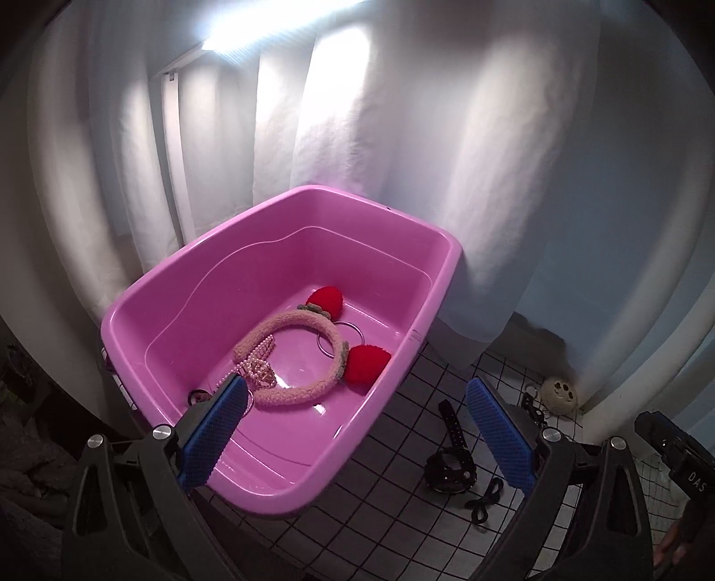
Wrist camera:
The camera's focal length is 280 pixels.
Guess how far the spot at pixel <404, 492> is from the lens. Tell me briefly. The spot at pixel <404, 492> sits about 26.9 cm away.
Guess how far the spot at pixel <161, 226> is from the lens. Tell me briefly. The spot at pixel <161, 226> sits about 38.6 cm away.
Guess how far the spot at pixel <367, 465> is from the lens. Tell me briefly. The spot at pixel <367, 465> sits about 29.2 cm away.
Guess how far the spot at pixel <400, 469> is from the lens. Tell me briefly. The spot at pixel <400, 469> sits about 29.2 cm away.
Guess how far the spot at pixel <384, 277> is from the lens. Tell me briefly. The spot at pixel <384, 277> sits about 40.7 cm away.
